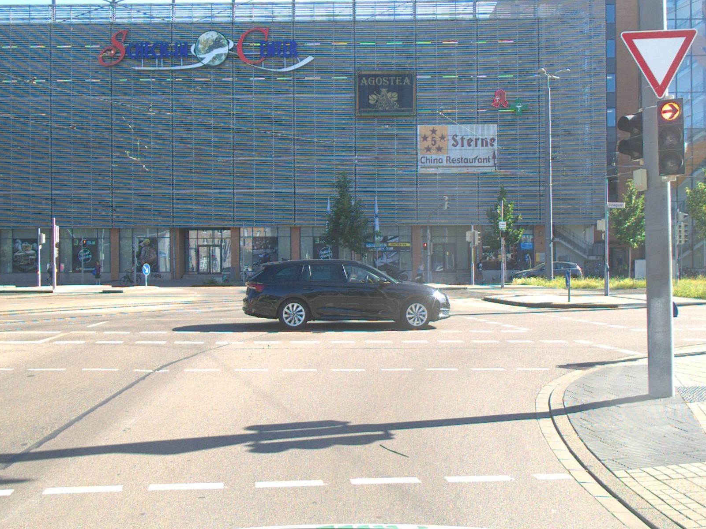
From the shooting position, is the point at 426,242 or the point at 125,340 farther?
the point at 426,242

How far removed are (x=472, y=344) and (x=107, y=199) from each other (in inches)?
2189

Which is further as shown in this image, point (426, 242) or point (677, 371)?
point (426, 242)

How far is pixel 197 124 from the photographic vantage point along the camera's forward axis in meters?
62.4

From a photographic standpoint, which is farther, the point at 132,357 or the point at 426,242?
the point at 426,242

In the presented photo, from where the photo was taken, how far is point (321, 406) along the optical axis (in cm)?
771

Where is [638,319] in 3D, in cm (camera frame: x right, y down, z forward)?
(714, 131, 1804)

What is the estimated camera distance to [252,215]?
62461mm

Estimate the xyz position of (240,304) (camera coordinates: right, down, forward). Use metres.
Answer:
(-2.38, 0.80, 14.95)

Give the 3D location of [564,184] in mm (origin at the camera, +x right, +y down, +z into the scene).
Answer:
(19066, -6888, 64834)

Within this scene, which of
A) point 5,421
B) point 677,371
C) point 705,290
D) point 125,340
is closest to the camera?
point 5,421

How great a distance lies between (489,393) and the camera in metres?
8.65

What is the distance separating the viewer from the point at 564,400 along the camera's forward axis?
8066 mm

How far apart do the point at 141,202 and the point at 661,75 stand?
58927mm

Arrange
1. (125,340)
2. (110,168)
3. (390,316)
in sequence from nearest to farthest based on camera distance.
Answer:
1. (125,340)
2. (390,316)
3. (110,168)

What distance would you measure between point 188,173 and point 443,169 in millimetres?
22369

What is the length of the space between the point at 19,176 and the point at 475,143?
132 feet

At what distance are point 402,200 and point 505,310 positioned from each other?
42.0 metres

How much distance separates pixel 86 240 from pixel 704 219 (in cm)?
4280

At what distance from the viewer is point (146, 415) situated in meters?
6.98

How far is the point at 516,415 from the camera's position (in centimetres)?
738

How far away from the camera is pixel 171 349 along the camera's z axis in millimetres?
11908

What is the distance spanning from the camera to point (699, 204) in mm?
44374
